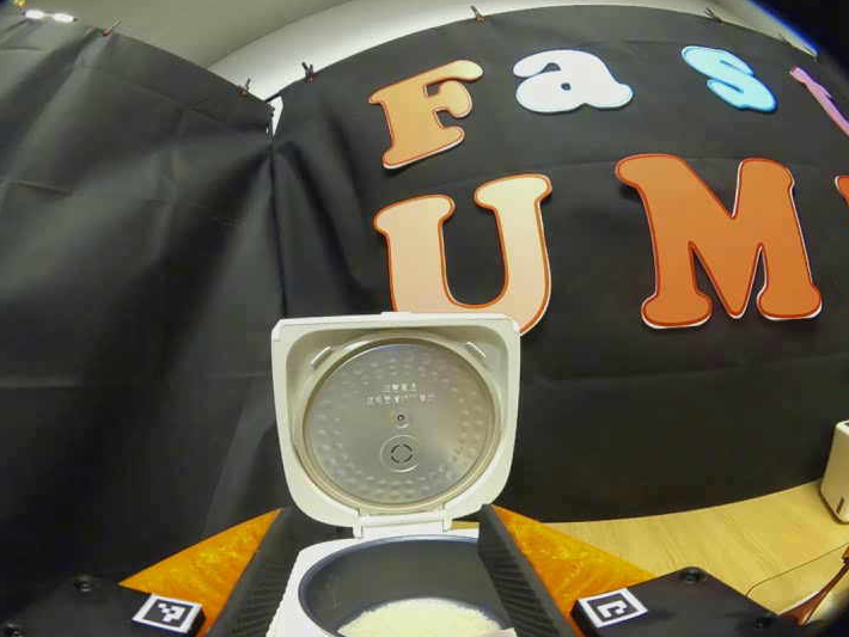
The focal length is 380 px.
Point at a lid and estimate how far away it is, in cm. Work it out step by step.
Position in the image: (398, 379)
Opposite edges: (279, 429), (516, 417)
Size in the image = √((516 − 279)² + (429 − 417)²) = 237 px
True size ≈ 23.9 cm
Depth = focal length × true size / size in the image = 380 × 23.9 / 237 = 38.3 cm
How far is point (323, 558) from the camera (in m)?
0.312
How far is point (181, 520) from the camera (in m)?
0.582
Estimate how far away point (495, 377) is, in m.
0.366
